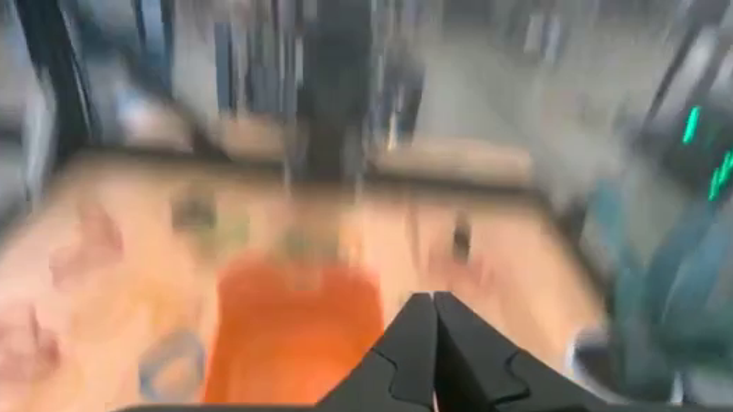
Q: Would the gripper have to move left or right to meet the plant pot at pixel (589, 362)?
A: right
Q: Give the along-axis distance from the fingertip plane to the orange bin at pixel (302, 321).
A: 30.8 cm
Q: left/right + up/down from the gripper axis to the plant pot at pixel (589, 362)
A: right by 17.3 cm; down by 17.9 cm
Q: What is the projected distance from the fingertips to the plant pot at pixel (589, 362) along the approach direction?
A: 24.6 cm
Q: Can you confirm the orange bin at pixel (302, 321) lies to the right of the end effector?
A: no
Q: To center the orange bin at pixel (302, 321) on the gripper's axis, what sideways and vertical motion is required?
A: left by 9.2 cm; down by 17.3 cm
